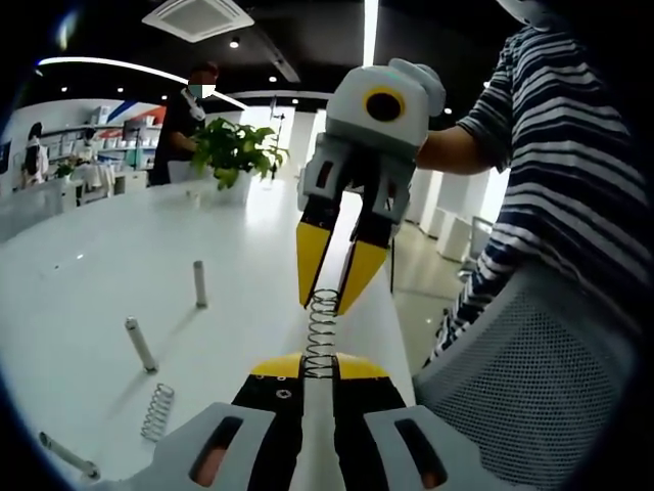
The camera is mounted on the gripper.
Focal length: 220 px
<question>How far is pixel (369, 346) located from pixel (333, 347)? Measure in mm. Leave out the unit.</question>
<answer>42</answer>
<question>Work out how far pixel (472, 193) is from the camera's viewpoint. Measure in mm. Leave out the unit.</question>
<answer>4000</answer>
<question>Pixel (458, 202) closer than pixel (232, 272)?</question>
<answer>no</answer>
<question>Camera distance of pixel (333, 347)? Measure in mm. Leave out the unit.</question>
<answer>209</answer>
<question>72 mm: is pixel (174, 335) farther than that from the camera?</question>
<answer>yes</answer>
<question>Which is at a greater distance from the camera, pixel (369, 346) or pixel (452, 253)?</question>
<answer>pixel (452, 253)</answer>
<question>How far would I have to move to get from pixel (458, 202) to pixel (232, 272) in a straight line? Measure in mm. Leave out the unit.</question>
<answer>5340</answer>
